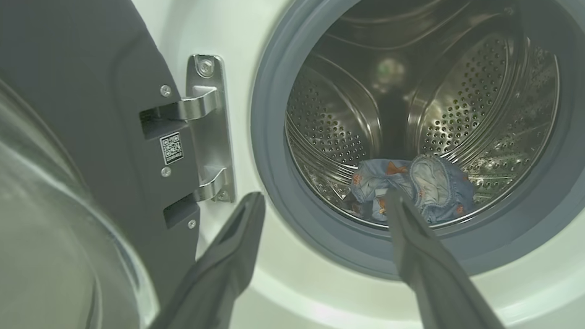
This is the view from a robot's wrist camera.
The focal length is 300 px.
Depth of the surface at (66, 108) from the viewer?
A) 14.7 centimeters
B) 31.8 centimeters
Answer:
A) 14.7 centimeters
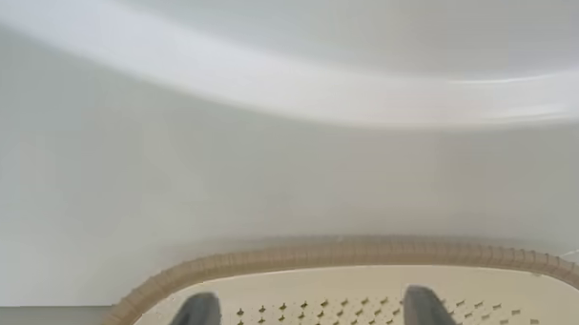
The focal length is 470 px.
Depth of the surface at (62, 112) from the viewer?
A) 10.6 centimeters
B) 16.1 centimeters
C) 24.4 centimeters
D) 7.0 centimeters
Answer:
B) 16.1 centimeters
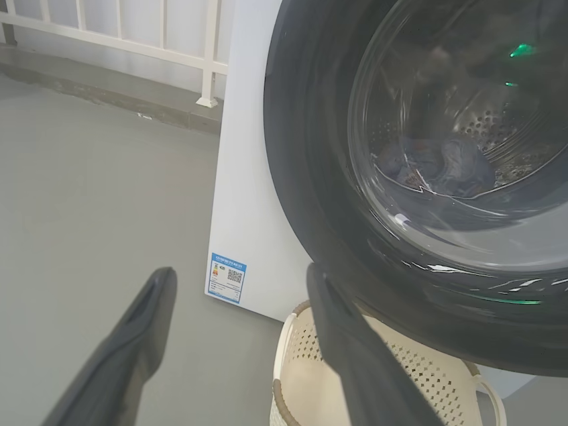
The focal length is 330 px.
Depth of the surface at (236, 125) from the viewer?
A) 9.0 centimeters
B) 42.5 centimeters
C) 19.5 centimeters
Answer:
B) 42.5 centimeters
